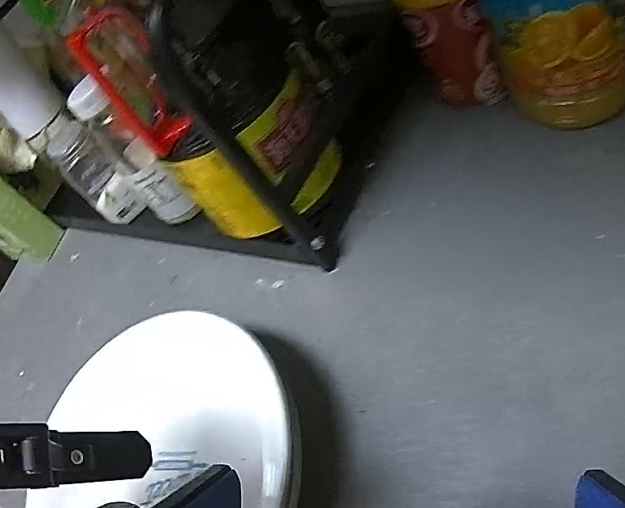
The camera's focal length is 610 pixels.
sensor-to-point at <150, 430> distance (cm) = 36
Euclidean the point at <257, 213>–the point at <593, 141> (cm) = 21
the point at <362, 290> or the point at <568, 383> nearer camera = point at <568, 383>
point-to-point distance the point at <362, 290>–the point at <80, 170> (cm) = 26
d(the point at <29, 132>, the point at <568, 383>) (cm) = 45
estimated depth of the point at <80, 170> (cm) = 46
